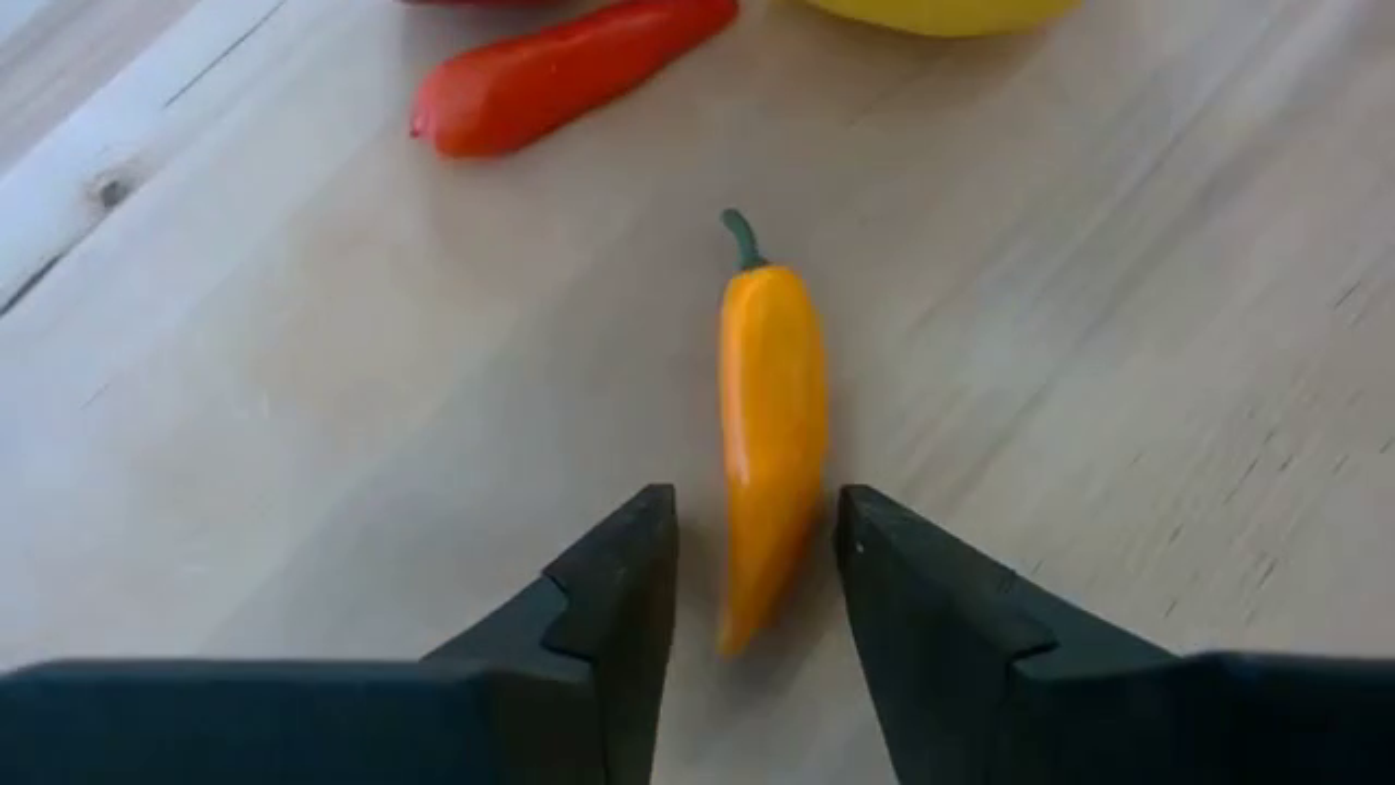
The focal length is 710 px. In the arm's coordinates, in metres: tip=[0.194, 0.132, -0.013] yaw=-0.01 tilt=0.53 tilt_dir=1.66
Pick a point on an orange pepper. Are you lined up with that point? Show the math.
Orange pepper: at (772, 415)
Where the gripper would land: (767, 521)
Gap right in the picture ≈ 0.001 m
Gap up in the picture ≈ 0.015 m
Picture right, in the arm's axes = (cos(yaw), sin(yaw)) = (cos(-0.01), sin(-0.01)) = (1.000, -0.010)
Picture up, in the arm's axes = (-sin(yaw), cos(yaw)) = (0.010, 1.000)
Move = gap right × picture right + gap up × picture up = 0.001 × (1.000, -0.010) + 0.015 × (0.010, 1.000) = (0.001, 0.015) m
New position = tip + move = (0.194, 0.132) + (0.001, 0.015) = (0.195, 0.147) m
Distance to move = √(0.001² + 0.015²) = 0.015 m
Lined up (within 0.02 m)? 0.015 < 0.02, so yes
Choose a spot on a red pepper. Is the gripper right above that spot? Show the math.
Red pepper: at (572, 75)
Where the gripper would land: (767, 521)
Gap right in the picture ≈ -0.030 m
Gap up in the picture ≈ 0.071 m
Picture right, in the arm's axes = (cos(yaw), sin(yaw)) = (cos(-0.01), sin(-0.01)) = (1.000, -0.010)
Picture up, in the arm's axes = (-sin(yaw), cos(yaw)) = (0.010, 1.000)
Move = gap right × picture right + gap up × picture up = -0.030 × (1.000, -0.010) + 0.071 × (0.010, 1.000) = (-0.029, 0.071) m
New position = tip + move = (0.194, 0.132) + (-0.029, 0.071) = (0.165, 0.203) m
Distance to move = √((-0.029)² + 0.071²) = 0.077 m
Lined up (within 0.02 m)? 0.077 ≥ 0.02, so no
